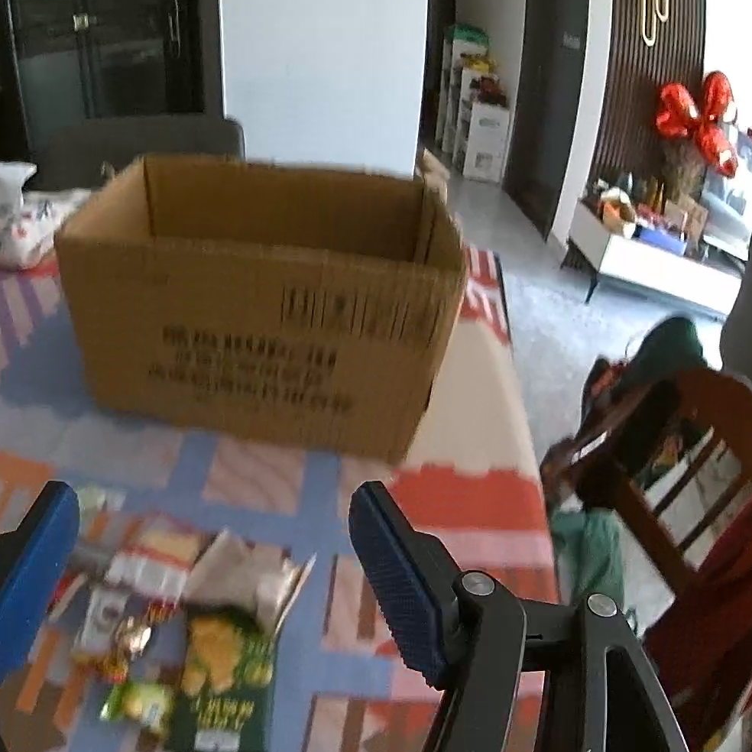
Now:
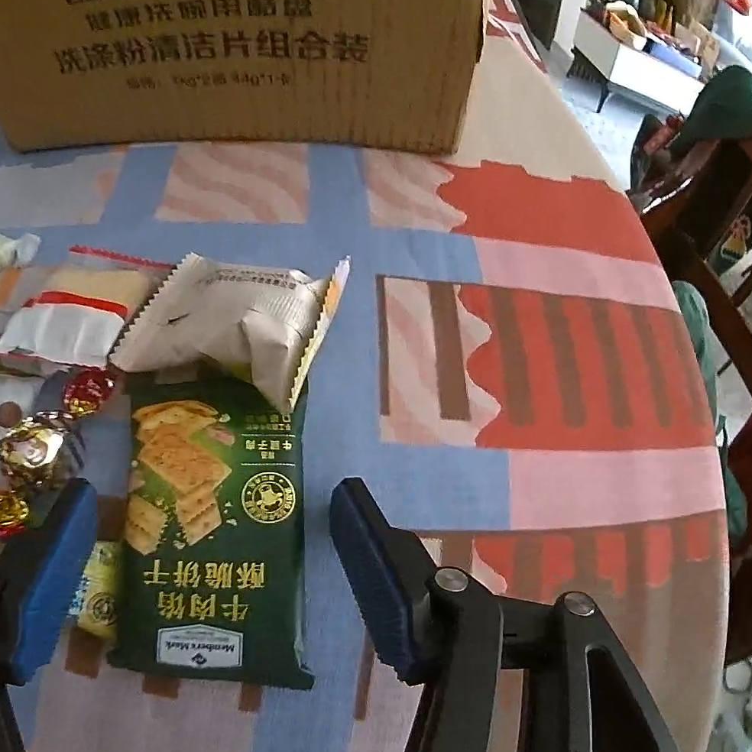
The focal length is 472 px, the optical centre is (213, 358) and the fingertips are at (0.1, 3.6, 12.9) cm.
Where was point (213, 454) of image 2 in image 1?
[231, 649]
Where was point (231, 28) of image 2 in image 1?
[269, 382]
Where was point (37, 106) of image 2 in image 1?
[124, 386]
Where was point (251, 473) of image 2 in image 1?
[250, 661]
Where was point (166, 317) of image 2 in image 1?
[209, 574]
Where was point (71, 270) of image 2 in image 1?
[153, 533]
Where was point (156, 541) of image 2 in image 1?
[198, 690]
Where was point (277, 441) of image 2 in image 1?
[265, 646]
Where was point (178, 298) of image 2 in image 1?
[216, 564]
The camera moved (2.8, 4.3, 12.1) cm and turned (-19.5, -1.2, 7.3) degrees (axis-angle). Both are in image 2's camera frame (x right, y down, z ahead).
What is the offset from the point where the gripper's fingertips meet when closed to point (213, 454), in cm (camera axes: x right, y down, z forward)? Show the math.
In image 1: (231, 649)
Lens distortion: too large to triangulate
Estimated depth ≈ 12.4 cm
Right of the camera = (x − centre x) × depth / focal length = (213 − 213) × 12.4 / 472 = 0.0 cm
Down from the camera = (y − centre y) × depth / focal length = (454 − 358) × 12.4 / 472 = 2.5 cm
Offset = (right, down, depth) − fingertips = (0.0, 2.5, 12.4) − (0.1, 3.6, 12.9) = (-0.1, -1.1, -0.5) cm
Is that point where the fingertips would close? maybe
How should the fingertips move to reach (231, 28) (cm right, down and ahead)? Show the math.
In image 1: (269, 382)
Lens distortion: too large to triangulate
Estimated depth ≈ 15.1 cm
Right of the camera ≈ 0.7 cm
Down from the camera ≈ -12.9 cm
Offset = (right, down, depth) − fingertips = (0.7, -12.9, 15.1) − (0.1, 3.6, 12.9) = (0.6, -16.5, 2.2) cm
Is that point where the fingertips would close? no
